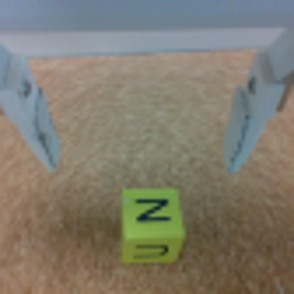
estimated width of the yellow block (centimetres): 3.3
